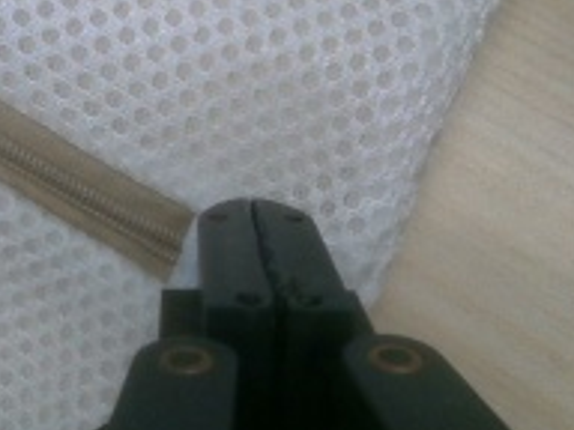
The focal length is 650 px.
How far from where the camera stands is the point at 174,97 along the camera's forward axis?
0.378 feet

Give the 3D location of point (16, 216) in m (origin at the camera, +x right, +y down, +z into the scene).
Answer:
(-0.046, 0.000, 0.106)

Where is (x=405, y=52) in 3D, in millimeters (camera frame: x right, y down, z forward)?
(20, -28, 116)

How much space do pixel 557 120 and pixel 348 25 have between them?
0.129 feet

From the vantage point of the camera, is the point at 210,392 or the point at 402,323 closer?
the point at 210,392

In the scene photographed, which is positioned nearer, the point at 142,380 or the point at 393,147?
the point at 142,380

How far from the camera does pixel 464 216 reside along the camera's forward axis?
0.388 ft

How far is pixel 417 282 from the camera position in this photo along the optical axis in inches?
4.62

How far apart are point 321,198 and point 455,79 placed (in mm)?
31

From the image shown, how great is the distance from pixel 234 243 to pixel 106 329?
0.029 m

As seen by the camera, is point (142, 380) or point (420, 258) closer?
point (142, 380)

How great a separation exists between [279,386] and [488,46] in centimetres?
7.6

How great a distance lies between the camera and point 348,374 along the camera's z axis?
0.067 meters

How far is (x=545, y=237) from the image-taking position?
0.118 meters

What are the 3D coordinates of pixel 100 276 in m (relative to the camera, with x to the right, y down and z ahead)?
(-0.029, 0.010, 0.098)

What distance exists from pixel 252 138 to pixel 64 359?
0.049 m

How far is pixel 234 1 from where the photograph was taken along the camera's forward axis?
0.382 feet

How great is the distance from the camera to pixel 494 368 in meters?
0.117

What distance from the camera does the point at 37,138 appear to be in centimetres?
10.2

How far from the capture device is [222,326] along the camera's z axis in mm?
73
